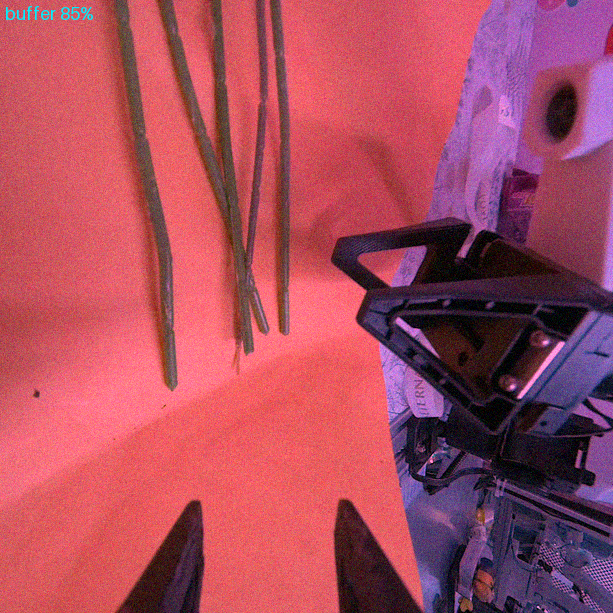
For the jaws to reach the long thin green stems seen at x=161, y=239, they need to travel 4.7 cm to the left, 5.0 cm up and 8.7 cm forward.
